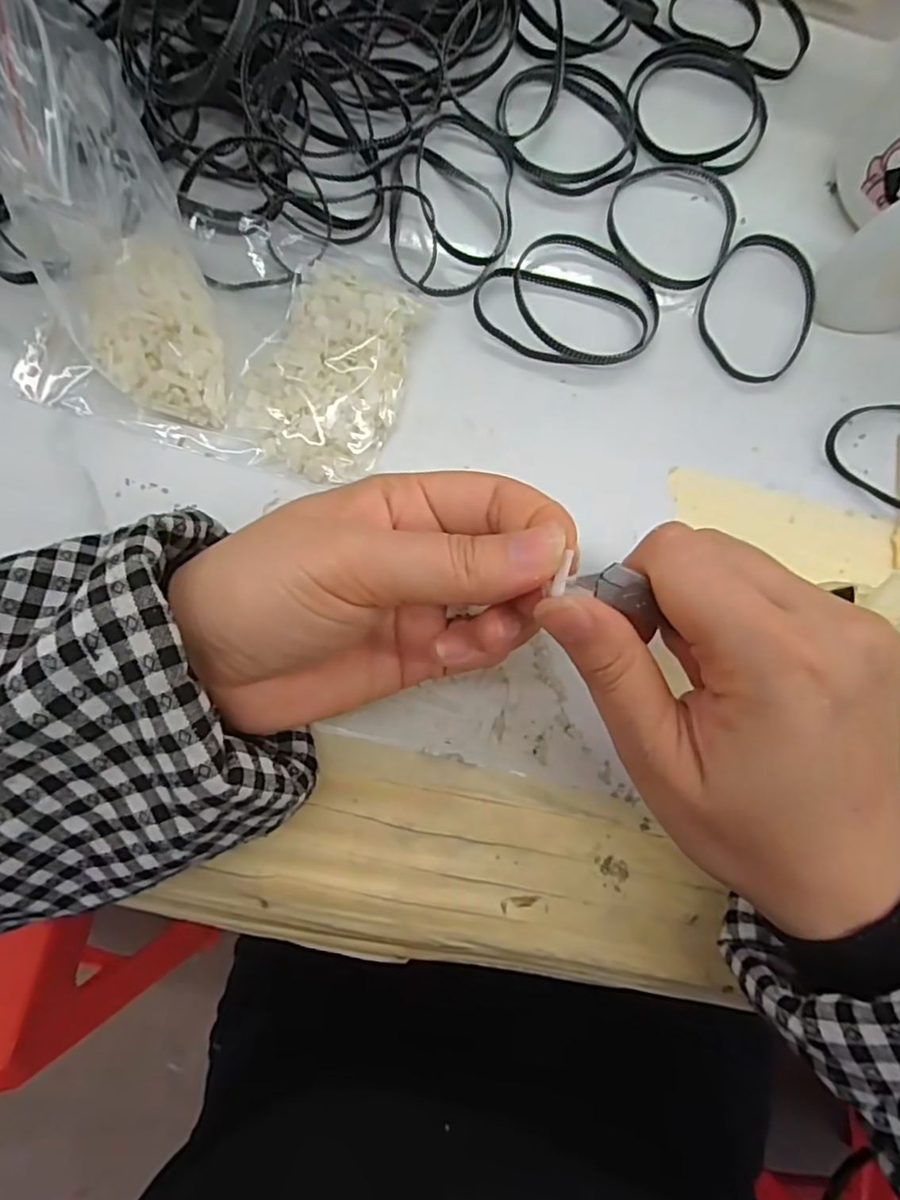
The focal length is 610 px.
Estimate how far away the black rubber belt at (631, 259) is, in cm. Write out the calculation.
Endpoints: (605, 223), (736, 223)
Real size ≈ 5.7 cm
Apparent size = 736 - 605 = 131 px
Depth = focal length × real size / apparent size = 610 × 5.7 / 131 = 26.5 cm
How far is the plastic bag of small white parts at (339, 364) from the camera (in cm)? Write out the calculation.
Endpoints: (364, 277), (284, 471)
Real size ≈ 8.3 cm
Apparent size = √((364 - 284)² + (471 - 277)²) = 210 px
Depth = focal length × real size / apparent size = 610 × 8.3 / 210 = 24.1 cm
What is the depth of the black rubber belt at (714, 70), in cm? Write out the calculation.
Endpoints: (630, 108), (766, 108)
Real size ≈ 6.1 cm
Apparent size = 766 - 630 = 136 px
Depth = focal length × real size / apparent size = 610 × 6.1 / 136 = 27.4 cm
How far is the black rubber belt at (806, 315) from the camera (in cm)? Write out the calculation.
Endpoints: (755, 234), (755, 384)
Real size ≈ 6.5 cm
Apparent size = 384 - 234 = 150 px
Depth = focal length × real size / apparent size = 610 × 6.5 / 150 = 26.4 cm
